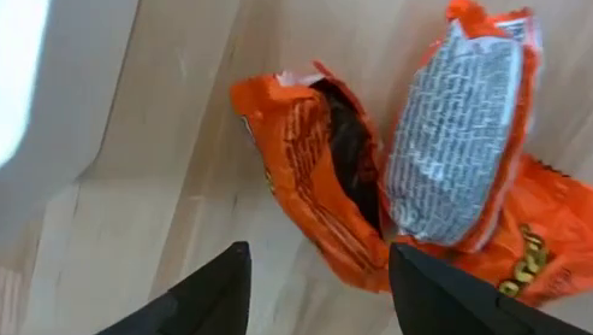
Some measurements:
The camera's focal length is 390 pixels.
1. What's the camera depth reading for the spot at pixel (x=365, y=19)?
4.9 in.
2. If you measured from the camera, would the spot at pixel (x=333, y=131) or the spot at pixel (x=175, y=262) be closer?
The spot at pixel (x=333, y=131).
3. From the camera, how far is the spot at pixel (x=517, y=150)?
4.4 in.
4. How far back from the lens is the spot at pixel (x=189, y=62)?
5.0 in.
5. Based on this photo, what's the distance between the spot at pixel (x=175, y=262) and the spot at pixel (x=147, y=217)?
0.8 in.
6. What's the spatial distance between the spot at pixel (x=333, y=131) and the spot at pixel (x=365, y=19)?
1.5 in.
